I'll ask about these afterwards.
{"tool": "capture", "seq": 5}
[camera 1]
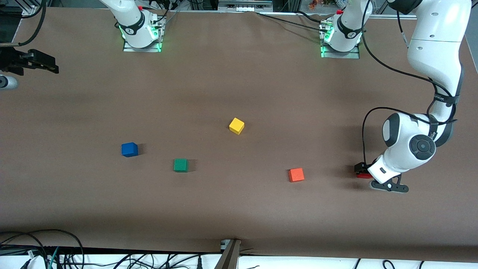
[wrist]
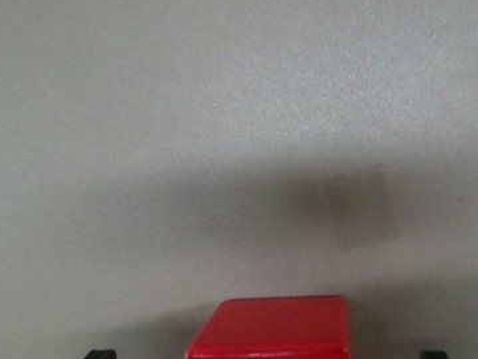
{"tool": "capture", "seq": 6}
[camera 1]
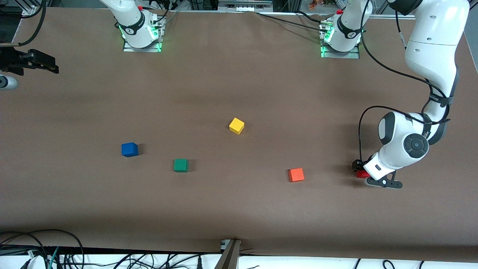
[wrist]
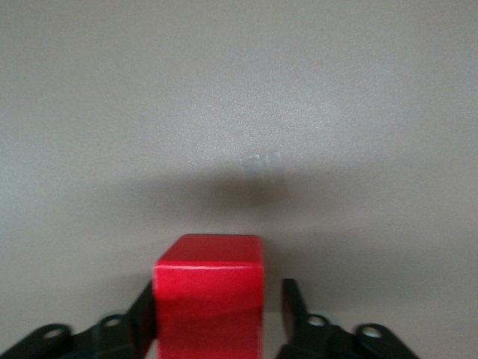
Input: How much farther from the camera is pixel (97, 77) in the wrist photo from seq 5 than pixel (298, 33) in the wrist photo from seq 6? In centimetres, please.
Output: 3.9 cm
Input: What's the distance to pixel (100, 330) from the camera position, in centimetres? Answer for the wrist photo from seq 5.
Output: 21.0 cm
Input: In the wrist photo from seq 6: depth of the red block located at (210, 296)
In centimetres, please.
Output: 13.1 cm
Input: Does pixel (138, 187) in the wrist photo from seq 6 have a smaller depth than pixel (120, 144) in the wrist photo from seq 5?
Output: yes
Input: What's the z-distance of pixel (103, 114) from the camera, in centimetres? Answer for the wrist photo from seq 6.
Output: 17.1 cm
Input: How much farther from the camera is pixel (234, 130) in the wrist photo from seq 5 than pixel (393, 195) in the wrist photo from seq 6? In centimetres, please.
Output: 2.6 cm
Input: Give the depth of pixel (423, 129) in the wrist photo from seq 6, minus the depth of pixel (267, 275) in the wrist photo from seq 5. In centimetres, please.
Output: -3.2 cm
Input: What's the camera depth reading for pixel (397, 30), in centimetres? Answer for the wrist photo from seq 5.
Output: 18.1 cm
